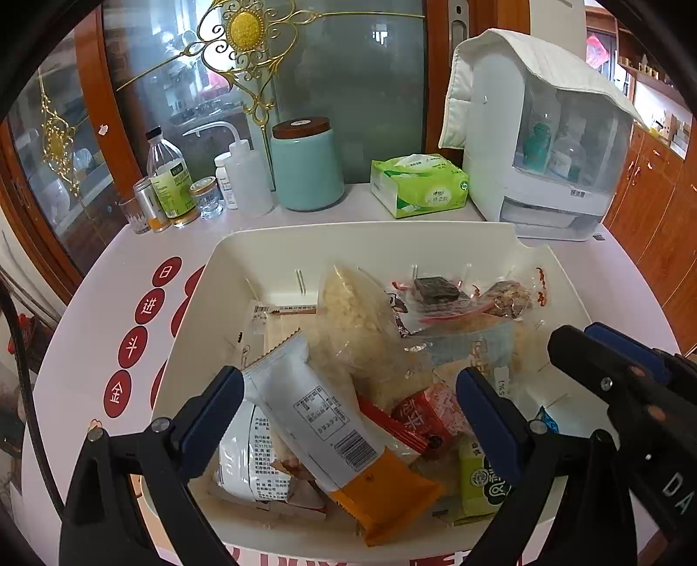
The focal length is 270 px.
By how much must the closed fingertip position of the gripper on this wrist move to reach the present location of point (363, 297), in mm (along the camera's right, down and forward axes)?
(12, -33, 47)

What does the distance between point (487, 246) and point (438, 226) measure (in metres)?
0.059

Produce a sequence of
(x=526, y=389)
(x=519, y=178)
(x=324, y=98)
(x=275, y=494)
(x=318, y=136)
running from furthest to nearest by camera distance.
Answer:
(x=324, y=98)
(x=318, y=136)
(x=519, y=178)
(x=526, y=389)
(x=275, y=494)

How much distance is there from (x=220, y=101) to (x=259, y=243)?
0.334 meters

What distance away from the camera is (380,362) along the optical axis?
154 mm

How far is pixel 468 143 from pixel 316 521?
47.3 cm

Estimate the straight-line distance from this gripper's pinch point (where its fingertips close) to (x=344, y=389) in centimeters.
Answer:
2.8

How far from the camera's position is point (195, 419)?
0.228 ft

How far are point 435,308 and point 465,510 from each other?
0.164m

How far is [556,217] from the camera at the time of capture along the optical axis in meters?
0.293

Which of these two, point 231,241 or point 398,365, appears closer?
point 398,365

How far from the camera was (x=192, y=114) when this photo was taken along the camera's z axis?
13.43 inches

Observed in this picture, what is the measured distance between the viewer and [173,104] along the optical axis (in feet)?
1.035

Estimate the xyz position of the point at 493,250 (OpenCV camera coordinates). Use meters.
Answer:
(0.145, -0.045, 0.234)

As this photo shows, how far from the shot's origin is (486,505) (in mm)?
110

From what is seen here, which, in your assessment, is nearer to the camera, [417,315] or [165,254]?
[417,315]

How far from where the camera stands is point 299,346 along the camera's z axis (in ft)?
0.461

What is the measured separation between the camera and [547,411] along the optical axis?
0.565 ft

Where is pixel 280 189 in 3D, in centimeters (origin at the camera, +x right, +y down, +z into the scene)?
(-9.9, -15.9, 37.2)

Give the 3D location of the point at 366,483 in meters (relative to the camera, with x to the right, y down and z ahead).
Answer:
(0.009, 0.091, 0.106)

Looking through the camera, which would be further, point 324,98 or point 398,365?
point 324,98

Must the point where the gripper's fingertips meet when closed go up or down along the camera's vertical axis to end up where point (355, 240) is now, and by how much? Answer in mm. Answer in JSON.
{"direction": "up", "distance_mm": 83}

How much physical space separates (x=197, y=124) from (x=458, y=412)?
556 mm

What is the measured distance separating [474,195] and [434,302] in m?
0.223

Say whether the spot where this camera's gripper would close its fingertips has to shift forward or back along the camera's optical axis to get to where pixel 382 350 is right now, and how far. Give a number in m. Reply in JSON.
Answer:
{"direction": "forward", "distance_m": 0.026}

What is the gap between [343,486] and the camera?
0.342ft

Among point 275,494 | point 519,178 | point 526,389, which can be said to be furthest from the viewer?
point 519,178
